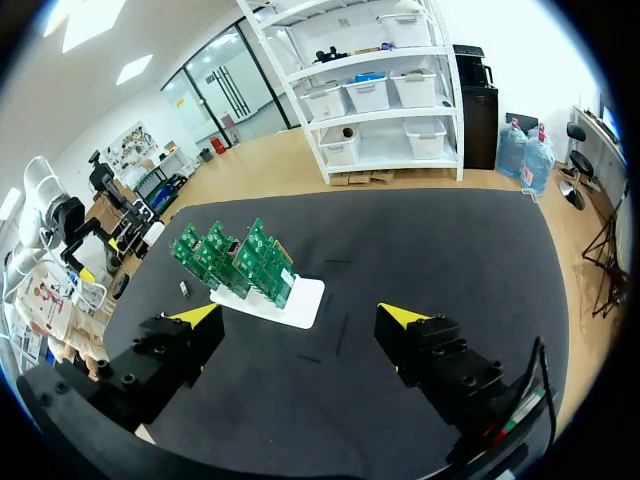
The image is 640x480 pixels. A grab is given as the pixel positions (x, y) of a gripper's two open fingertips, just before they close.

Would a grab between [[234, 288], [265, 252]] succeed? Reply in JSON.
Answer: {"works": false, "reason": "finger_hits_object"}

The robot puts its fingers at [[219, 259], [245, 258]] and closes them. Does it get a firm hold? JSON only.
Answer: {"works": false, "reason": "misses"}

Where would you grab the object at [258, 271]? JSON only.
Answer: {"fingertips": [[239, 285], [272, 228]]}

